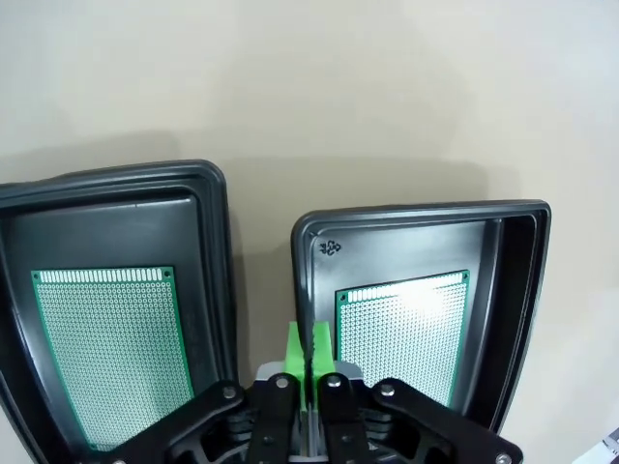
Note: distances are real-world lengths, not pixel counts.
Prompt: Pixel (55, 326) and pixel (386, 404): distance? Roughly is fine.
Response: 16 cm

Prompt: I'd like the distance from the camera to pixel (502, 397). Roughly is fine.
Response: 18 cm

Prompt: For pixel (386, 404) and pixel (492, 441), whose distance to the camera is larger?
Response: pixel (386, 404)

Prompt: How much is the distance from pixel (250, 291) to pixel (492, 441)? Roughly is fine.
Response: 12 cm

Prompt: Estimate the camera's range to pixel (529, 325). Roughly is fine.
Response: 17 cm

